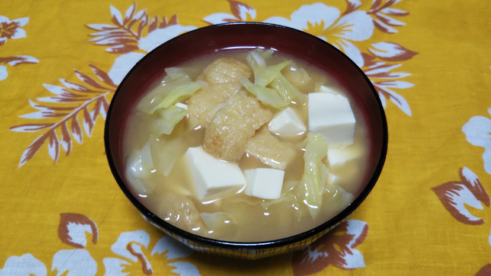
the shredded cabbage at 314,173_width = 1.0 cm
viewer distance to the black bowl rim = 16.3 cm
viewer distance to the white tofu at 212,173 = 19.4 cm
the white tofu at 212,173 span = 2.7 cm
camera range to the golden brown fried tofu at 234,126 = 19.8 cm
